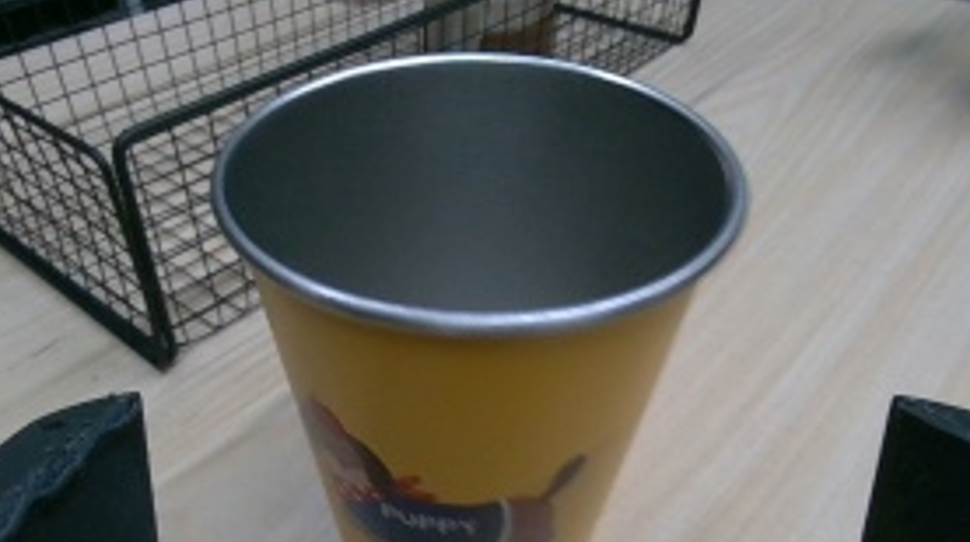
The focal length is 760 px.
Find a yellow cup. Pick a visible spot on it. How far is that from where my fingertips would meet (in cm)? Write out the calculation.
Where the fingertips would meet: at (510, 414), depth ≈ 11.2 cm
Yellow cup: at (481, 326), depth ≈ 9.4 cm
Forward = object depth - fingertip depth = 9.4 - 11.2 = -1.8 cm
Right of the fingertips ≈ -0.5 cm
Down from the fingertips ≈ -1.2 cm
Distance = √(forward² + right² + down²) = √((-1.8)² + (-0.5)² + (-1.2)²) = 2.2 cm
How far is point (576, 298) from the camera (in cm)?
17.3
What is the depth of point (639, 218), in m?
0.149
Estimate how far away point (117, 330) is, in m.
0.258
